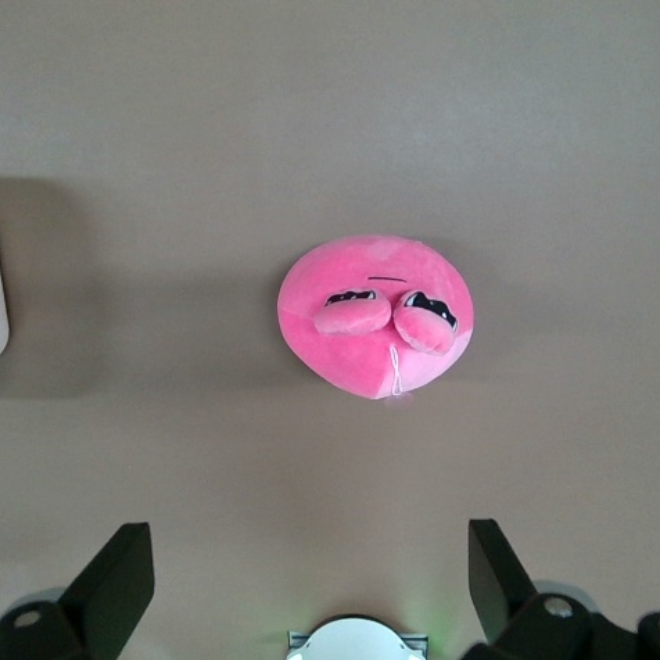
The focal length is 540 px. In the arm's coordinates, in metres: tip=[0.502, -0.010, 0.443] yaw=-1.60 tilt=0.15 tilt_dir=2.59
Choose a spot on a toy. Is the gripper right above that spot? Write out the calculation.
Toy: at (375, 308)
Going straight down, the gripper lands at: (353, 331)
Gap right in the picture ~ 0.016 m
Gap up in the picture ~ 0.017 m
Picture right, in the arm's axes = (cos(yaw), sin(yaw)) = (cos(-1.60), sin(-1.60)) = (-0.029, -1.000)
Picture up, in the arm's axes = (-sin(yaw), cos(yaw)) = (1.000, -0.029)
Move = gap right * picture right + gap up * picture up = 0.016 * (-0.029, -1.000) + 0.017 * (1.000, -0.029) = (0.017, -0.016) m
New position = tip + move = (0.502, -0.010) + (0.017, -0.016) = (0.519, -0.026) m
Distance to move = sqrt(0.017**2 + (-0.016)**2) = 0.023 m
Lined up (within 0.02 m)? 0.023 >= 0.02, so no
